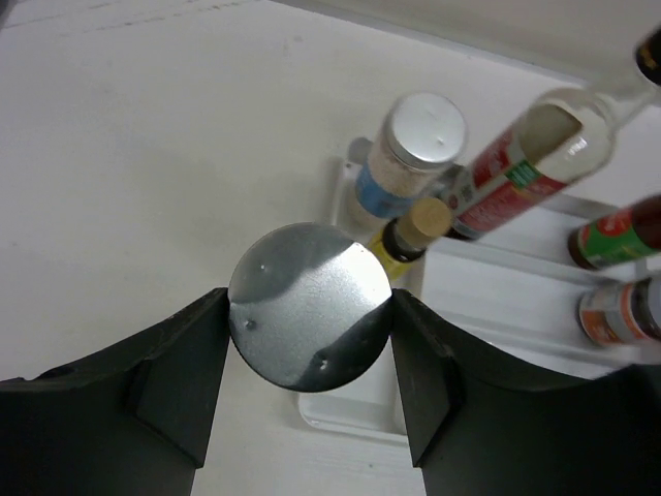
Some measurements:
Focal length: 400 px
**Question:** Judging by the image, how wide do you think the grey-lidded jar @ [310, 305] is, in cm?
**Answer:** It measures about 5.3 centimeters.

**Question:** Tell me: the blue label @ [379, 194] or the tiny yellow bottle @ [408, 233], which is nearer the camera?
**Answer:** I'd say the tiny yellow bottle.

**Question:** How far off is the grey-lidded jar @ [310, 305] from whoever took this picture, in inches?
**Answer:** Maybe 5.1 inches.

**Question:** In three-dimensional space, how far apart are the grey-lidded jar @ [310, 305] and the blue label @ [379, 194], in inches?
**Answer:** Somewhere around 8.8 inches.

